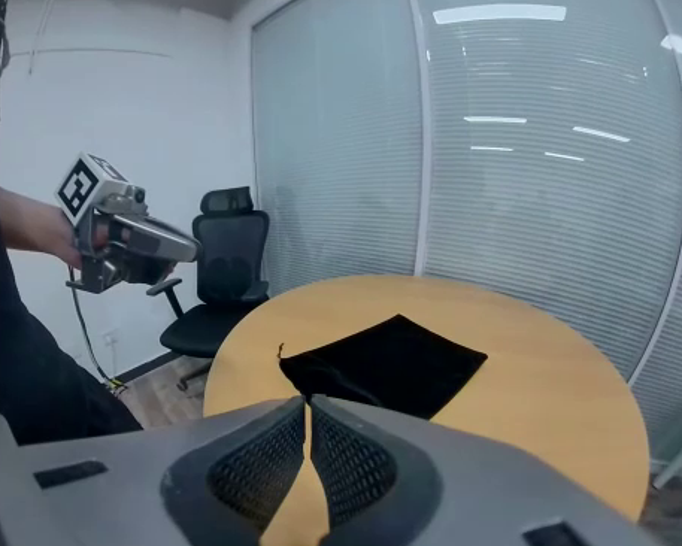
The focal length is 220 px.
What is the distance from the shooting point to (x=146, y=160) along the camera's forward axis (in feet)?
3.00

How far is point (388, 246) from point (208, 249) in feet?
3.42

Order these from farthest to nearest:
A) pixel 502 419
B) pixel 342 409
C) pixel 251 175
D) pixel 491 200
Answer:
pixel 251 175
pixel 491 200
pixel 502 419
pixel 342 409

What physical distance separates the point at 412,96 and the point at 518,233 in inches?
26.72

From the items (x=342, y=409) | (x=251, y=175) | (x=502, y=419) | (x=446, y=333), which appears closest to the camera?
(x=342, y=409)

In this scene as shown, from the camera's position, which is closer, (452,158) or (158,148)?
(452,158)

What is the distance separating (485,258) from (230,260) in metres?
1.29

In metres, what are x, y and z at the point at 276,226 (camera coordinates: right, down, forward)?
(-0.419, -0.315, 1.430)

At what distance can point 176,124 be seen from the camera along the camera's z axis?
97.9cm

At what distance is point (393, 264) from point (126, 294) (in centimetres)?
150.6

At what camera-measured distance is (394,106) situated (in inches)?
33.50

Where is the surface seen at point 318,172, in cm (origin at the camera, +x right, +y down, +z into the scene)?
(-11.1, -54.0, 114.8)

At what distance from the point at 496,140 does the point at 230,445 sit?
1034 mm

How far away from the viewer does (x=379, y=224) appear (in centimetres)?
105.1

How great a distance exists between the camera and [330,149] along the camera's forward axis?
1074 mm

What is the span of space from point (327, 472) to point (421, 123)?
1.07 metres

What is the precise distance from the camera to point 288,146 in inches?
47.32

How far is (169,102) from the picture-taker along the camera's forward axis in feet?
2.97

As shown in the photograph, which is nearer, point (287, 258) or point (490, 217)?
point (490, 217)

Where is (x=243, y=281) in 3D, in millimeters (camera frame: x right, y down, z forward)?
(-567, 45, 1237)

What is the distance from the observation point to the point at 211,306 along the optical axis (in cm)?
121.6

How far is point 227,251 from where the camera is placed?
122.8 cm

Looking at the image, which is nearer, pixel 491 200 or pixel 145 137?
pixel 491 200
